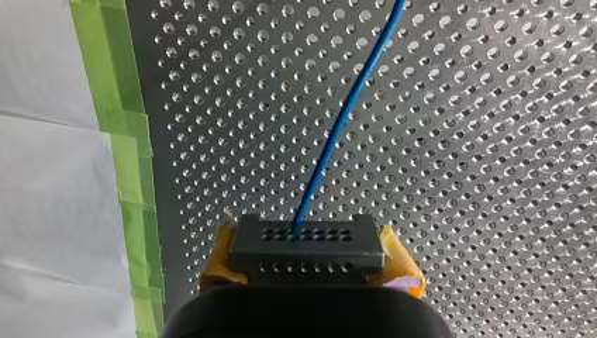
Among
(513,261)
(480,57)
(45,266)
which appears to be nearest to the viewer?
(480,57)

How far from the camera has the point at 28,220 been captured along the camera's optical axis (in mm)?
513

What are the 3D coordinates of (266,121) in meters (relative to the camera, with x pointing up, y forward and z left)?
(0.053, 0.383, 0.030)

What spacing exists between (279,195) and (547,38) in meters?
0.26

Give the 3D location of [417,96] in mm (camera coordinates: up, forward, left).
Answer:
(70, 351, -97)

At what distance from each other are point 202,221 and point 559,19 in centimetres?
36.7

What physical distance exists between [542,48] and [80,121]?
16.06 inches

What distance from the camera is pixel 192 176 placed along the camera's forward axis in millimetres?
428

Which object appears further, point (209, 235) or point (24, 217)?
point (24, 217)

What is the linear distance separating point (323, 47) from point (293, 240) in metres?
0.26

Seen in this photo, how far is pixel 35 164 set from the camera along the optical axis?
457 mm

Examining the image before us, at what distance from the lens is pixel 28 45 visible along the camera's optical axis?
1.250 feet

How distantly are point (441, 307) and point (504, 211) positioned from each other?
0.463 feet

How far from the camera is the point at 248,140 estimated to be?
396mm

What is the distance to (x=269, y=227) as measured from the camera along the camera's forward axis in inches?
4.84

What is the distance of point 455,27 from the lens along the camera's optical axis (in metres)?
0.32

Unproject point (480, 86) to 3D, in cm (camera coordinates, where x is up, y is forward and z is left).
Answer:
(7.5, 33.9, -14.4)

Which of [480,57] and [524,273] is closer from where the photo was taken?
[480,57]

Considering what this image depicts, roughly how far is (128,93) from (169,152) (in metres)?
0.07

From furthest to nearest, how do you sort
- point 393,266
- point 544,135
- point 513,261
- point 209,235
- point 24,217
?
point 24,217 → point 209,235 → point 513,261 → point 544,135 → point 393,266

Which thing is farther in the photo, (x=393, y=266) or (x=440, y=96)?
(x=440, y=96)

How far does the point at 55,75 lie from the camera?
392 millimetres

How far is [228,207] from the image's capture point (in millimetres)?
442
